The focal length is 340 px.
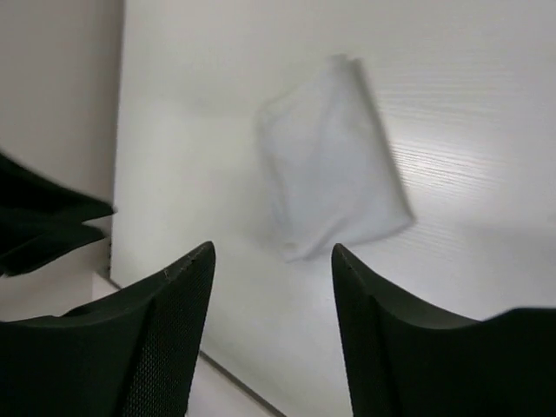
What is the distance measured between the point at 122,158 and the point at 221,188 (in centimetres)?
32.2

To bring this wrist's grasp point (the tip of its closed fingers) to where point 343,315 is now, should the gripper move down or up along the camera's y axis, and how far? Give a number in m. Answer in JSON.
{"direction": "down", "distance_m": 0.019}

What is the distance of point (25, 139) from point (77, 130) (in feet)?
0.31

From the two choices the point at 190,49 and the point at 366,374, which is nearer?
the point at 366,374

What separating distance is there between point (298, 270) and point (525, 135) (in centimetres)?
27.8

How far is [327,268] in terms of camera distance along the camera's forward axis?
408mm

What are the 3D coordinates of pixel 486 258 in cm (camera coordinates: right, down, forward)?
(17.9, 4.7, 30.2)

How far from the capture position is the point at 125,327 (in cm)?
6.9

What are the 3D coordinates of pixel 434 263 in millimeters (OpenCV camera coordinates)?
(145, 56, 330)

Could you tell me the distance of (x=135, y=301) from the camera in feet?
0.28

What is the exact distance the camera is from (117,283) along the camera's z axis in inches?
29.97

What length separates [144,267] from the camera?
67.9 cm

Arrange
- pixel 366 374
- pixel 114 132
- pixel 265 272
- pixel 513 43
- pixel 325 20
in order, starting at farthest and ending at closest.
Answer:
pixel 114 132 > pixel 265 272 > pixel 325 20 > pixel 513 43 > pixel 366 374

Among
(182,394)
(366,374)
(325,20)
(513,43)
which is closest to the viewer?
(366,374)

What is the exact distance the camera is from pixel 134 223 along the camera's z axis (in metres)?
0.69

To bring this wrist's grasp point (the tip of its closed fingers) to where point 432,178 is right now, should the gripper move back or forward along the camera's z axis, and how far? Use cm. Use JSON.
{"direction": "forward", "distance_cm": 17.7}

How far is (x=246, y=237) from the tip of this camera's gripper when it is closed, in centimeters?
34.6

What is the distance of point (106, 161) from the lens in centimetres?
77.1

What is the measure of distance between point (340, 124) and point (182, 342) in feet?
1.06

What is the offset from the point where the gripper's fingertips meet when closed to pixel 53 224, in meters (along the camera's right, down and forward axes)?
(-0.172, -0.005, 0.109)

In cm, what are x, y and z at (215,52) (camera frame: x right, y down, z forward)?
(-10.5, -23.0, 50.8)

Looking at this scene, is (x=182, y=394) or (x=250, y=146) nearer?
(x=182, y=394)

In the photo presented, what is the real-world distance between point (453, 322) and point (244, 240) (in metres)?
0.44

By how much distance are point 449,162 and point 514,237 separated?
8.4cm

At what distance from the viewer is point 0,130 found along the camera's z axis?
2.022ft

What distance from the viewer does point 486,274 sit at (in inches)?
11.93

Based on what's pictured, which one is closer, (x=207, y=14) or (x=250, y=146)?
(x=250, y=146)
